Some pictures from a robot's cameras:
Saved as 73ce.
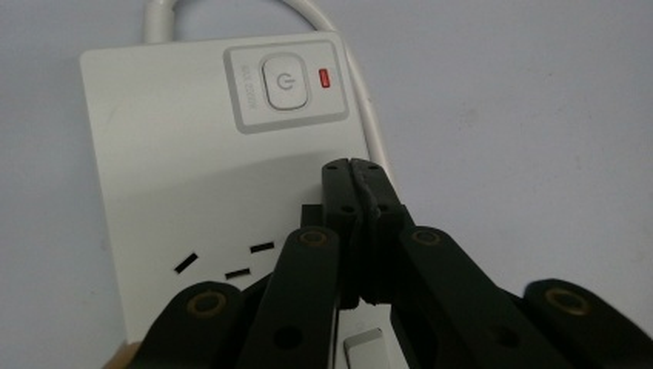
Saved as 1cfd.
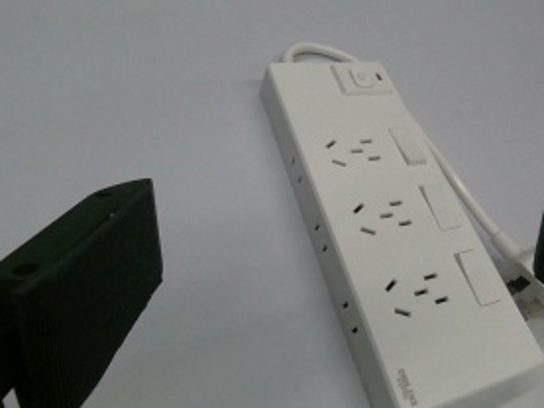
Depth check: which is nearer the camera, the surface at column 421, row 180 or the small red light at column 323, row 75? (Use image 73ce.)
the small red light at column 323, row 75

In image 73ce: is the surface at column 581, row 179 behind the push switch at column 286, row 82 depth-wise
yes

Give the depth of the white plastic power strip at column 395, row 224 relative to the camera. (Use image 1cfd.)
22.0 cm

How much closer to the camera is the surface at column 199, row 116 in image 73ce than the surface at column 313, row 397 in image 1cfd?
8.7 cm

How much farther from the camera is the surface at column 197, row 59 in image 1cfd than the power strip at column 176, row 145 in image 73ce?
19.2 cm

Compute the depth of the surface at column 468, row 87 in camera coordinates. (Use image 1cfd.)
33.7 cm

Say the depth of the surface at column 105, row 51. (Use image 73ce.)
10.1 cm

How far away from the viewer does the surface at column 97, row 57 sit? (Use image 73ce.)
10.0 cm

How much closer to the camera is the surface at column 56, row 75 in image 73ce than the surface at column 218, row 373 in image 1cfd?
7.4 cm

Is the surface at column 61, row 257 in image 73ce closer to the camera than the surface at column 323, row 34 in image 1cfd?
yes

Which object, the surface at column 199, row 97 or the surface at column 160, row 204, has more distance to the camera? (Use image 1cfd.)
the surface at column 199, row 97

